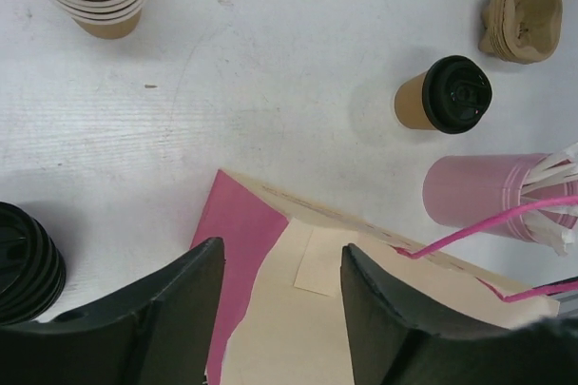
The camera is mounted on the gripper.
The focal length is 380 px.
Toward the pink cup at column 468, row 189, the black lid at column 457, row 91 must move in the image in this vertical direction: down.
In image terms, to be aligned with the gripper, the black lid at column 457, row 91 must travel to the left.
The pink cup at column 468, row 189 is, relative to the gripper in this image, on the right.
